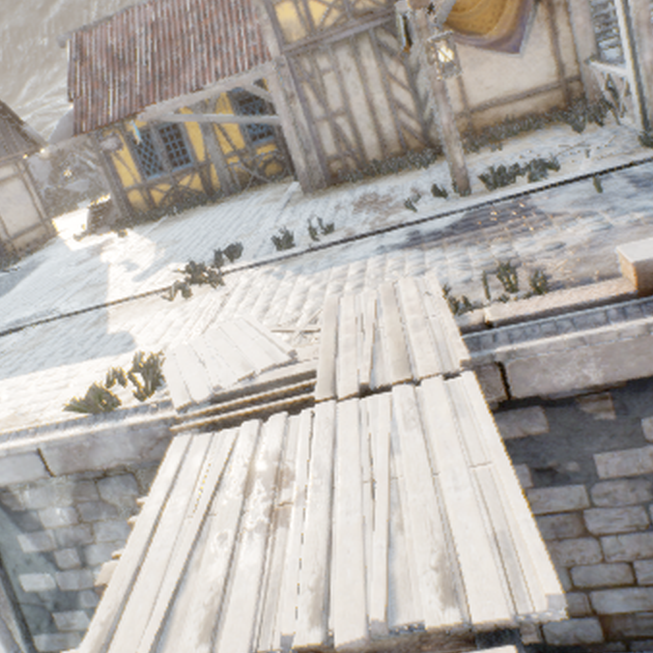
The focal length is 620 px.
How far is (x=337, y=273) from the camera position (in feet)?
27.1

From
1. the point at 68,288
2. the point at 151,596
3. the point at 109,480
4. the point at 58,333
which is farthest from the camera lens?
the point at 68,288

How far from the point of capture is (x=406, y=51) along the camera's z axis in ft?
37.9

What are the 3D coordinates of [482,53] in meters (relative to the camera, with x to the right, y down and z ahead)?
(3.00, -5.38, 11.97)

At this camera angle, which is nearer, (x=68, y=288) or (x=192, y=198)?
(x=68, y=288)

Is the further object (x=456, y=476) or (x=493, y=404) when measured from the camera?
(x=493, y=404)

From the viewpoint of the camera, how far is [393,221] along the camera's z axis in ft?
30.8

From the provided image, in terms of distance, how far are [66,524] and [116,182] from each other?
12.6 m

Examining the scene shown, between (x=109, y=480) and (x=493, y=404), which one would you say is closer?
(x=493, y=404)

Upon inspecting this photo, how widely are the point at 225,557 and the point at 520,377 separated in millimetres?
2806

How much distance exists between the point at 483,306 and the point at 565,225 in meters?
2.30

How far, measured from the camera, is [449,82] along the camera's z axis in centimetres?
1226

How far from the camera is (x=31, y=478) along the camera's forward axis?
6.42 meters

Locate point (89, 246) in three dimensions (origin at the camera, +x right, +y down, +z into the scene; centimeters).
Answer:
(-665, -227, 1652)

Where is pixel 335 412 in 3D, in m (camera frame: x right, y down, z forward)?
(0.04, 0.61, 4.69)

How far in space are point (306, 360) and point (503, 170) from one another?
550cm

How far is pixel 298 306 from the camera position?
7.61 meters

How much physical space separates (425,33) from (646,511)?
6.18 meters

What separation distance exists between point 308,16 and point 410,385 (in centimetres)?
984

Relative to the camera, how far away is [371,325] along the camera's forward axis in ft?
19.0

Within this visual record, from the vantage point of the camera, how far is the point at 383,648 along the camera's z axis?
305cm

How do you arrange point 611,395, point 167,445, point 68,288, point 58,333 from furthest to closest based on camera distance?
point 68,288 → point 58,333 → point 167,445 → point 611,395

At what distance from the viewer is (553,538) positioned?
5853 mm
